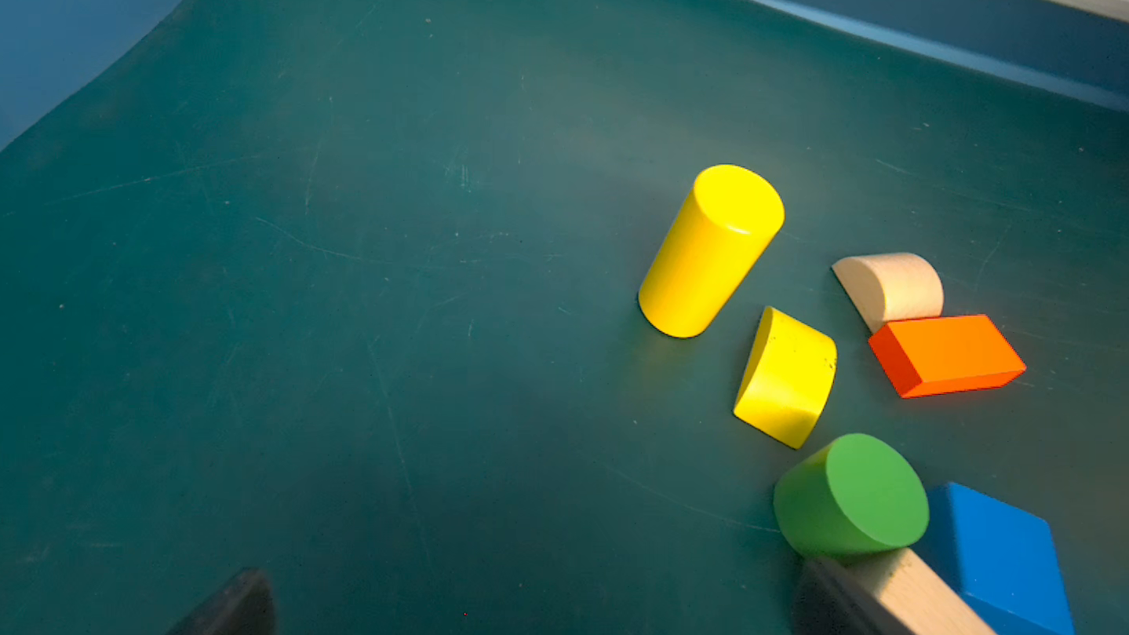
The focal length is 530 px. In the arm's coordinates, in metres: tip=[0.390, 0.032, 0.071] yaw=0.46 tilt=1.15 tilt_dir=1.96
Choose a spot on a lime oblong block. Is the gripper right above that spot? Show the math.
Lime oblong block: pixel (849, 500)
Where the gripper would land: (498, 625)
Offset right in the image ≈ 0.092 m
Offset up in the image ≈ 0.026 m
Image right, in the arm's axes = (cos(yaw), sin(yaw)) = (cos(0.46), sin(0.46)) = (0.896, 0.444)
Image up, in the arm's axes = (-sin(yaw), cos(yaw)) = (-0.444, 0.896)
Move = offset right * image right + offset up * image up = 0.092 * (0.896, 0.444) + 0.026 * (-0.444, 0.896) = (0.071, 0.064) m
New position = tip + move = (0.390, 0.032) + (0.071, 0.064) = (0.461, 0.096) m
Distance to move = sqrt(0.071^2 + 0.064^2) = 0.096 m
Lined up (within 0.02 m)? 0.096 >= 0.02, so no
